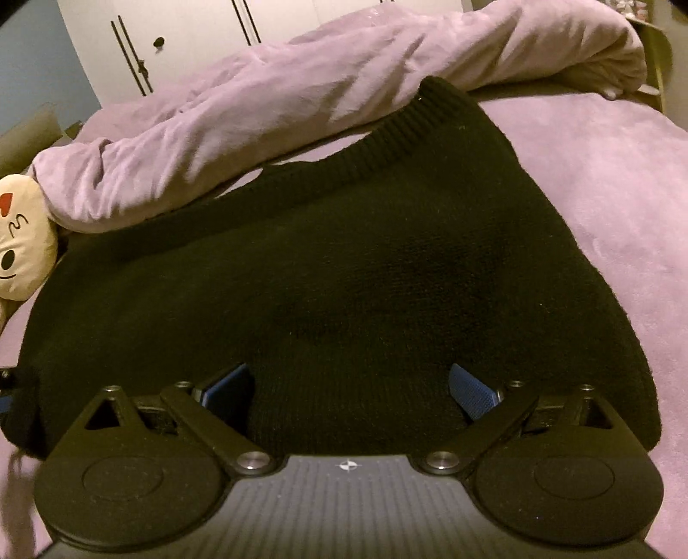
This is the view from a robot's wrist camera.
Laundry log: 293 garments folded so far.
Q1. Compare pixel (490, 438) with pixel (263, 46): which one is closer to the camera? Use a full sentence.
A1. Between pixel (490, 438) and pixel (263, 46), the lens is nearest to pixel (490, 438).

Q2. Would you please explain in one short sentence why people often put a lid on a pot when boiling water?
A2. A lid keeps the heat in, so the water boils faster.

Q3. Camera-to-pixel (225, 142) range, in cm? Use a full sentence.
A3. Pixel (225, 142) has a depth from the camera of 34.9 cm.

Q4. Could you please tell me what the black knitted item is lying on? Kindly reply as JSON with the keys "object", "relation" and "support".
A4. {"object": "black knitted item", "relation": "on", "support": "bed with a pink cover"}

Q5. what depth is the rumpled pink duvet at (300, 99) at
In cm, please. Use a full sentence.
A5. Along the camera's viewing axis, the rumpled pink duvet at (300, 99) is 33.4 cm out.

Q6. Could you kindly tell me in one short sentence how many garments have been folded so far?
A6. So far, 293 garments have been folded.

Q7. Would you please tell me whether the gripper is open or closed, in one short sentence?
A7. The gripper is open, with its two fingers spread wide apart.

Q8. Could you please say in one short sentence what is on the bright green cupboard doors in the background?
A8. The cupboard doors are actually white rather than green, and they have dark handles and a dark round knob on them.

